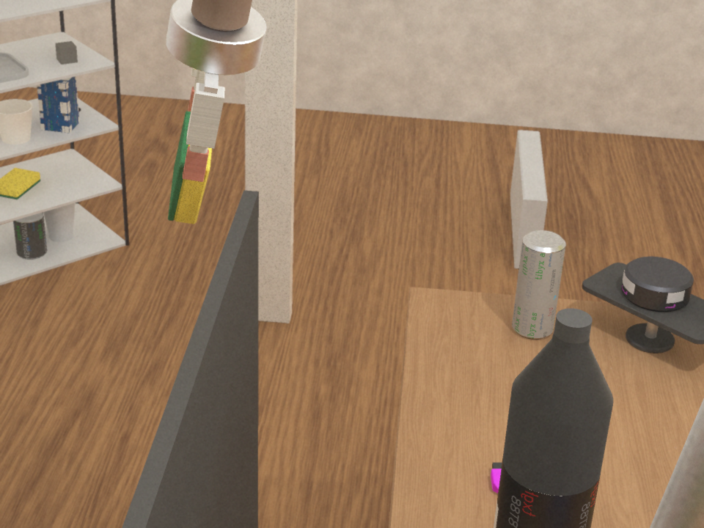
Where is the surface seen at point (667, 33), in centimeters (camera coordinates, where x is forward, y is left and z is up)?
(368.8, -94.9, 69.3)

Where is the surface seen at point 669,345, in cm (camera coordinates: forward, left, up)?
(154.8, -40.0, -10.3)

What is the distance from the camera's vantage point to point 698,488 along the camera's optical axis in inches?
32.64

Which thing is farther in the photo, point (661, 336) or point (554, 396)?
point (661, 336)

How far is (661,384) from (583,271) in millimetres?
1640

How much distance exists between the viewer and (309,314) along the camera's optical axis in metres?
2.88

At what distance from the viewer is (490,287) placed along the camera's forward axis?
302.2cm

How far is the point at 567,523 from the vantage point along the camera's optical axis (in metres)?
1.09

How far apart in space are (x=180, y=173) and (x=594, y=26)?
2803 mm

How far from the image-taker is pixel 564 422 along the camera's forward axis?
1.03 meters

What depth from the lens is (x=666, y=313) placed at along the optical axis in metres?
1.51

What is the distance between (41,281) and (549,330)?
5.667 feet

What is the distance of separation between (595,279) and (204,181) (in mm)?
638

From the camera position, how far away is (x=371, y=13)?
375.6 cm

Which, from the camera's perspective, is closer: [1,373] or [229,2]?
[229,2]

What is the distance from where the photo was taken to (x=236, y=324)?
1513mm

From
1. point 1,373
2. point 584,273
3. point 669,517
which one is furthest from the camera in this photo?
point 584,273
